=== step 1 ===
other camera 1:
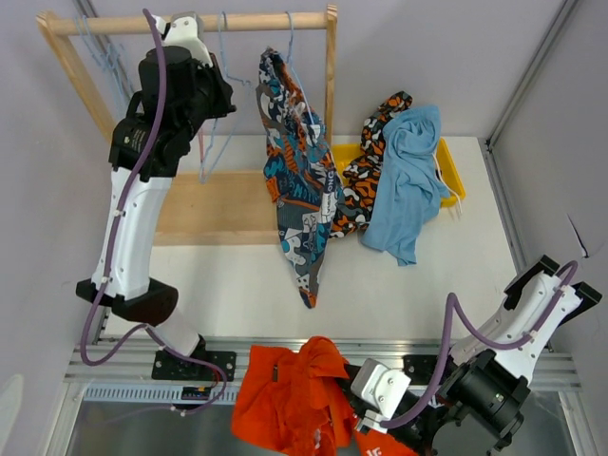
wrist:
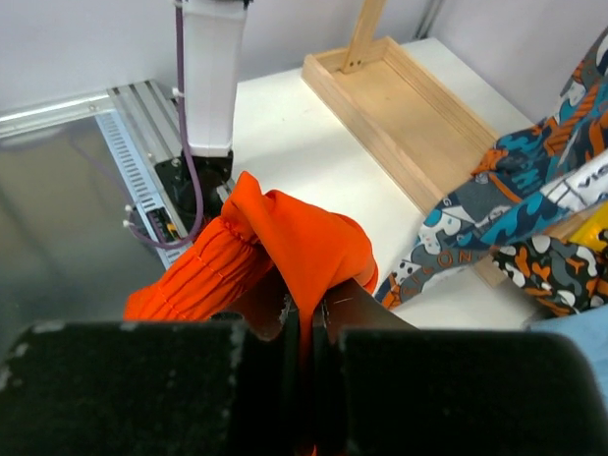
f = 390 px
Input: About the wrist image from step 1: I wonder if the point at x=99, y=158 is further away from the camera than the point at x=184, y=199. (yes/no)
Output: yes
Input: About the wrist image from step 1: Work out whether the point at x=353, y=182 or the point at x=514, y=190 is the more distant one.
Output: point at x=353, y=182
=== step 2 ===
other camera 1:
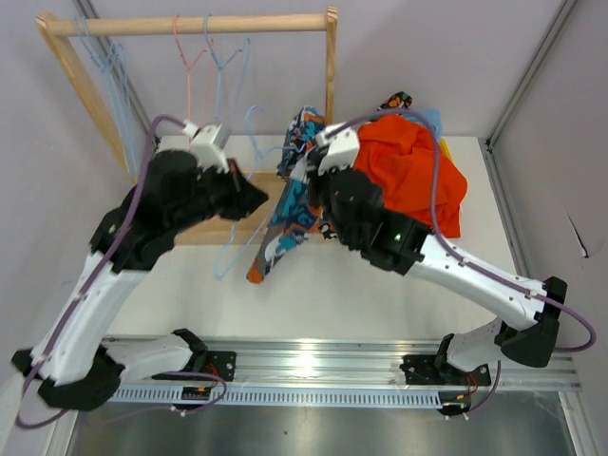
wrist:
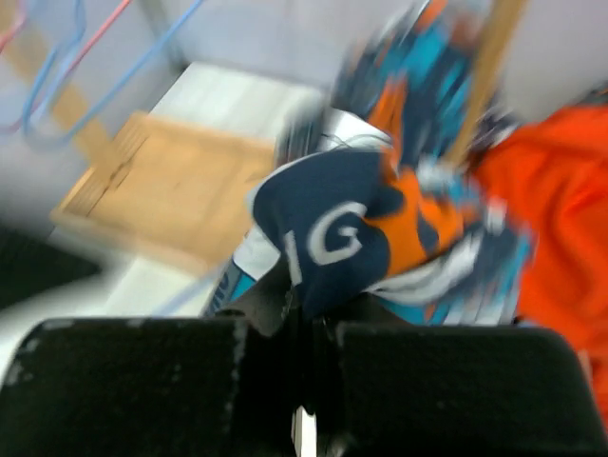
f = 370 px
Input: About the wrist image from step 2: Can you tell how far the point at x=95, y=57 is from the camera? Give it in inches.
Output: 25.3
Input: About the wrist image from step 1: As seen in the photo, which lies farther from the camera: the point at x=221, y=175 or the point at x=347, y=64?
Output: point at x=347, y=64
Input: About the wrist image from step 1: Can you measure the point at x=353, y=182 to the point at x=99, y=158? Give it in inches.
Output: 16.0
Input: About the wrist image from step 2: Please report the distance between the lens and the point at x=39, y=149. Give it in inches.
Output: 23.1
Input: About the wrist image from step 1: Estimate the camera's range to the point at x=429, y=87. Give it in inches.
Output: 32.0
